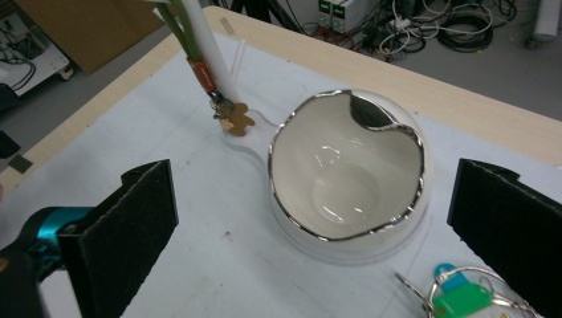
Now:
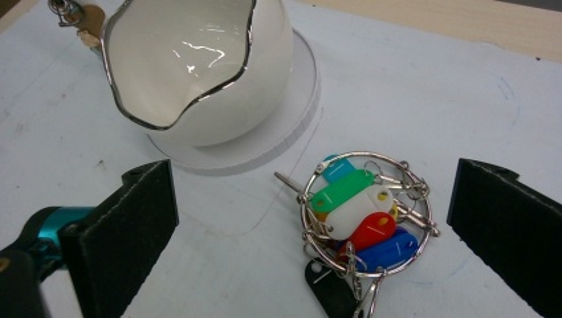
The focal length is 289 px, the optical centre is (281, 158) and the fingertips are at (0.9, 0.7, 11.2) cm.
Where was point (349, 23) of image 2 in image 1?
[449, 135]
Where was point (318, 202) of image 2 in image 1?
[439, 310]
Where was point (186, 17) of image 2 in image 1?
[326, 127]
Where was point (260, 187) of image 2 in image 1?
[379, 283]
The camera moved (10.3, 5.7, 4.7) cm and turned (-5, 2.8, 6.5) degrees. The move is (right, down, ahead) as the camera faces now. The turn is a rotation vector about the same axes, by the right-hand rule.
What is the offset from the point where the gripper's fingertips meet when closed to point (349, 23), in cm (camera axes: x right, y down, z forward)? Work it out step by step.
Same point in image 1: (449, 135)
Lens distortion: small
Corrected for the turn = (449, 135) rotated by (5, -2.8, -6.5) degrees = (428, 92)
Parallax in x = 428 - 349 = 79 px
Pixels from centre = 428 - 281 = 147 px
Depth = (focal length * move right - pixels from centre * move ahead) / parallax = (289 * 10.3 - 147 * 4.7) / 79 = (2976.7 - 690.9) / 79 = 2285.8 / 79 = 28.9 cm
Right of the camera ≈ 6.9 cm
Down from the camera ≈ -13.7 cm
Offset = (right, down, depth) - fingertips = (6.9, -13.7, 28.9) - (0.9, 0.7, 11.2) = (6.0, -14.4, 17.7) cm
Would closing now pinch that exact spot? no
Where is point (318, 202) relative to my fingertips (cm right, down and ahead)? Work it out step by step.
Same point in image 1: (439, 310)
Lens distortion: small
Corrected for the turn = (439, 310) rotated by (5, -2.8, -6.5) degrees = (429, 259)
Parallax in x = 429 - 318 = 111 px
Pixels from centre = 429 - 281 = 148 px
Depth = (focal length * move right - pixels from centre * move ahead) / parallax = (289 * 10.3 - 148 * 4.7) / 111 = (2976.7 - 695.6) / 111 = 2281.1 / 111 = 20.6 cm
Right of the camera = (x - centre x) * depth / focal length = (318 - 281) * 20.6 / 289 = 2.6 cm
Down from the camera = (y - centre y) * depth / focal length = (202 - 158) * 20.6 / 289 = 3.1 cm
Offset = (right, down, depth) - fingertips = (2.6, 3.1, 20.6) - (0.9, 0.7, 11.2) = (1.7, 2.4, 9.4) cm
Would closing now pinch that exact spot? no
